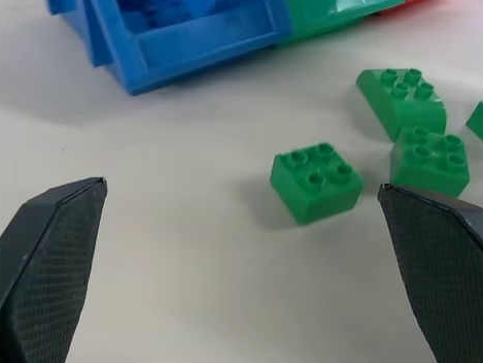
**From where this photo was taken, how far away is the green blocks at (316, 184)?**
Approx. 18.8 cm.

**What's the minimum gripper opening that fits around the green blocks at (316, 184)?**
Approx. 3.8 cm.

